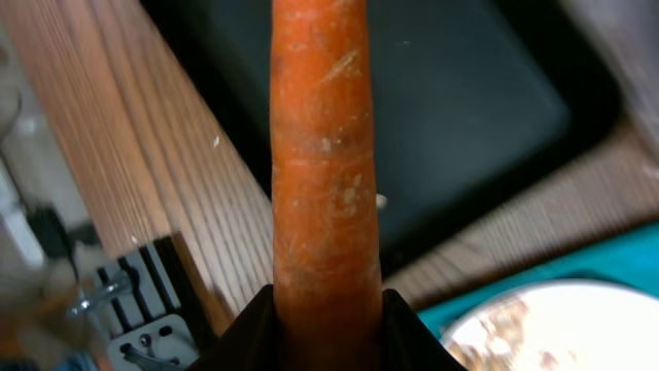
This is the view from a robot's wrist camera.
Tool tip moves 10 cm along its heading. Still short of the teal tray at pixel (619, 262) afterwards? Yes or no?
no
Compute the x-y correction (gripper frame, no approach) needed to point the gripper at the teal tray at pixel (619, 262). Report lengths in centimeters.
right: 17.2, down: 5.5
